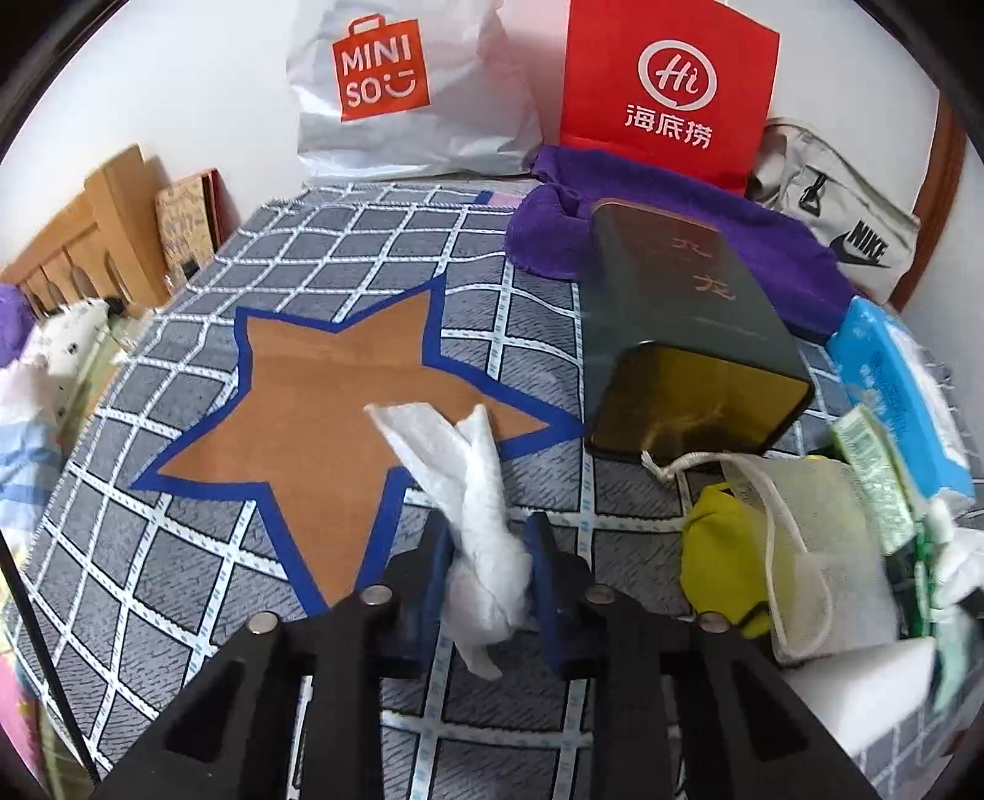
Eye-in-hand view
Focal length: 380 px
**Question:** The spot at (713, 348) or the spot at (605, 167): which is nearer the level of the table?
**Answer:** It's the spot at (605, 167).

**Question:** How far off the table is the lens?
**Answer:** It's 12.3 cm up.

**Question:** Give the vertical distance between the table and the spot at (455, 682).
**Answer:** Its height is 0.0 cm.

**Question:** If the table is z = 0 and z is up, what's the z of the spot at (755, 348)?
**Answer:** Its height is 6.2 cm.

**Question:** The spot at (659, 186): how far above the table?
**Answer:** It's 2.1 cm up.

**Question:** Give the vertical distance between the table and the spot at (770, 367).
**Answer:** It's 6.1 cm up.

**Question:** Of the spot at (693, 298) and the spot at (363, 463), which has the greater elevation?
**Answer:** It's the spot at (693, 298).

